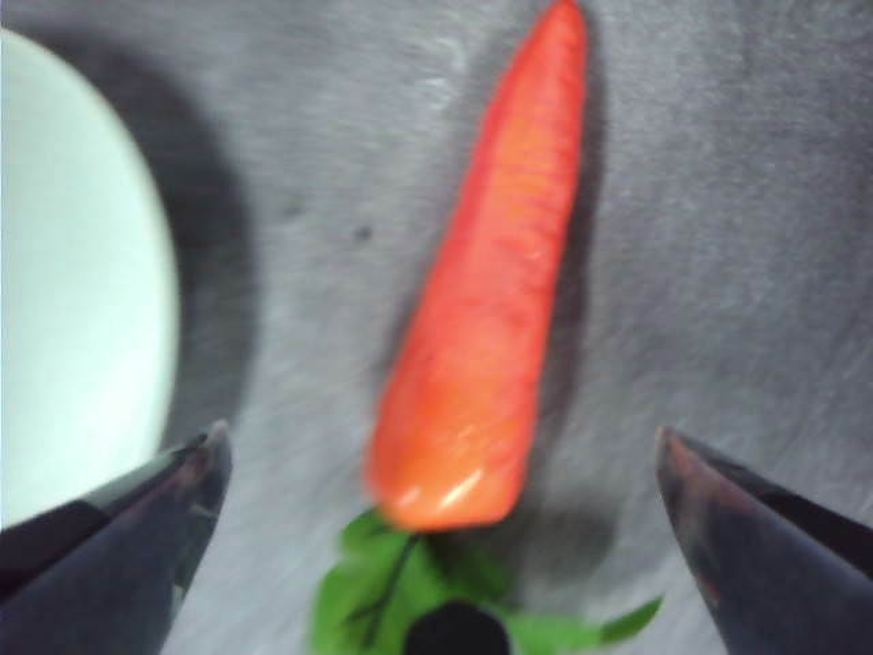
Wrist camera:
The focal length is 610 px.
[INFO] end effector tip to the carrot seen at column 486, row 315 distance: 3.1 cm
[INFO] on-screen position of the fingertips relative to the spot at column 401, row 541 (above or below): above
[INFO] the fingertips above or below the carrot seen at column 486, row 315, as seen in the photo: below
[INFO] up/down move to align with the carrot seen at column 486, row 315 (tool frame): 2.2 cm up
